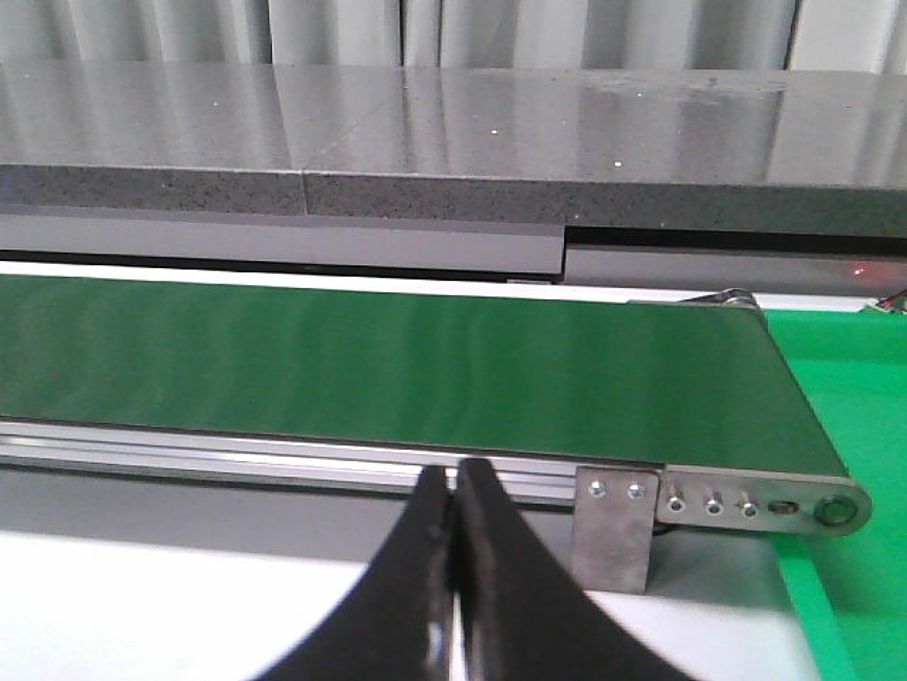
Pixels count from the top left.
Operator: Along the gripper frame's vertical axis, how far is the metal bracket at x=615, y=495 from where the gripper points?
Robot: Down 10.1 centimetres.
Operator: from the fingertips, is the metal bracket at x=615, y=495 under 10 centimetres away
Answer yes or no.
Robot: No.
